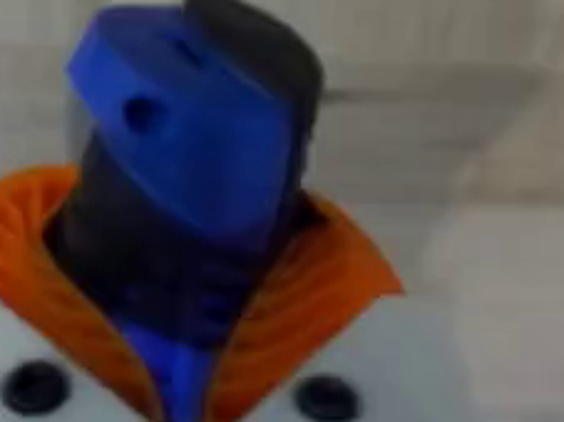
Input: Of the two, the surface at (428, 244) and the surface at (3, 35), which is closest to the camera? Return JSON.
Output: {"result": "surface at (3, 35)"}
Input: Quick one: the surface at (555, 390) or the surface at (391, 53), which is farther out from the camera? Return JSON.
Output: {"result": "surface at (555, 390)"}
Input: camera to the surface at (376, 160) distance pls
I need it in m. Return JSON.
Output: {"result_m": 0.298}
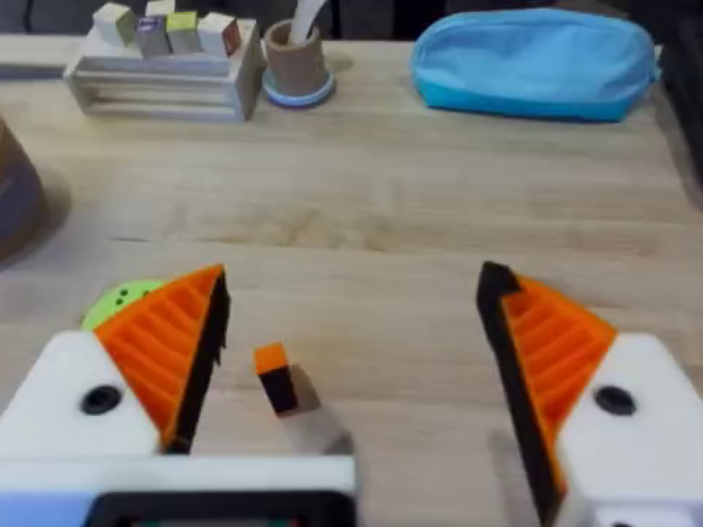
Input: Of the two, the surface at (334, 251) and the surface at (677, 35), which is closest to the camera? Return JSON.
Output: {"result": "surface at (334, 251)"}
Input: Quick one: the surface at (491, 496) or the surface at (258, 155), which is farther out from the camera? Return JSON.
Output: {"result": "surface at (258, 155)"}
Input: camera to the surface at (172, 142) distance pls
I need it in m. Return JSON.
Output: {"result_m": 0.557}
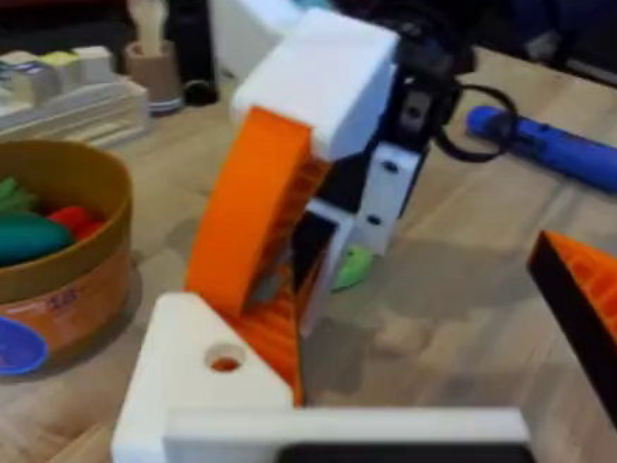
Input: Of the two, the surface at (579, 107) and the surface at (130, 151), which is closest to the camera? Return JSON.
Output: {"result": "surface at (130, 151)"}
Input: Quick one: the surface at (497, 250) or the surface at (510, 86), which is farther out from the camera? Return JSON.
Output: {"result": "surface at (510, 86)"}
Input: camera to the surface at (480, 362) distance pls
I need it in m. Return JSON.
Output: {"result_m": 0.368}
